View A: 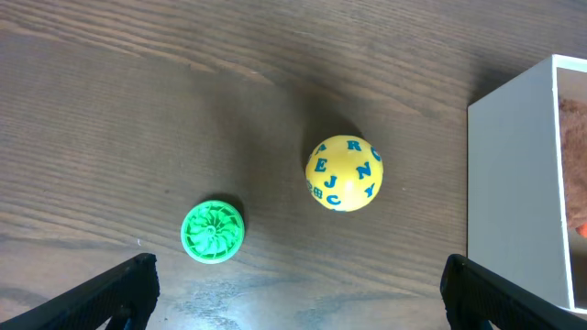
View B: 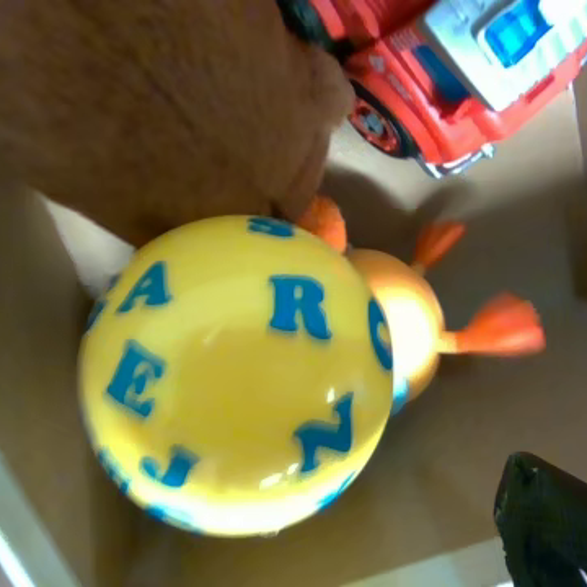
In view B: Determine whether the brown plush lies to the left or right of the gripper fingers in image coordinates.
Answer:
Left.
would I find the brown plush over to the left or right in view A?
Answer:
Right.
